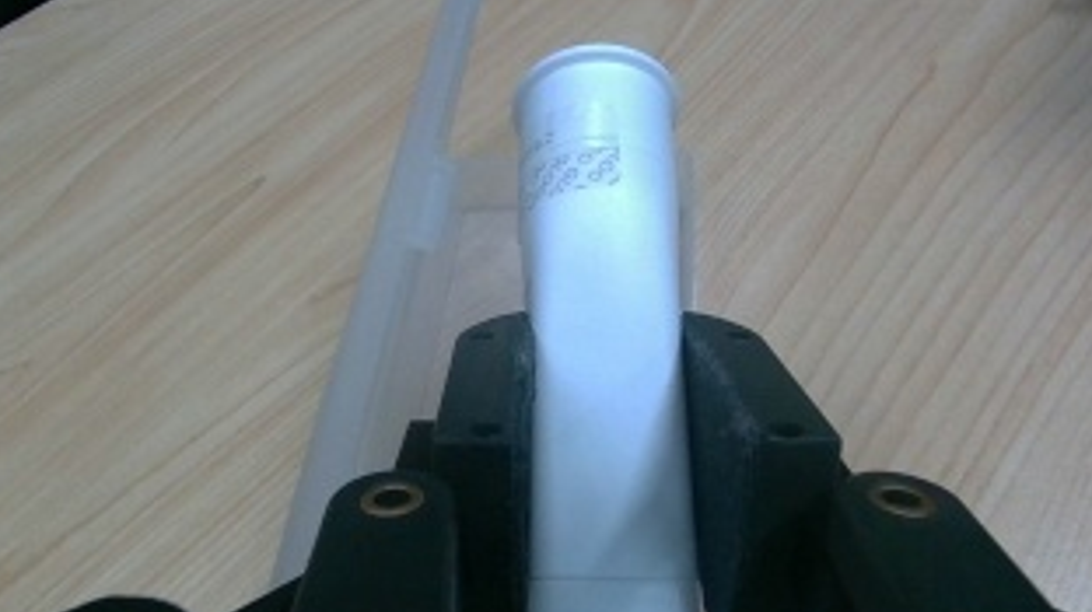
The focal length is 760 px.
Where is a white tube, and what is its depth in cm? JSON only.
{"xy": [610, 585], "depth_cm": 8.7}
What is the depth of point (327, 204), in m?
0.24
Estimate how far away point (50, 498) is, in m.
0.20
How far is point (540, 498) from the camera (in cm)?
9.2
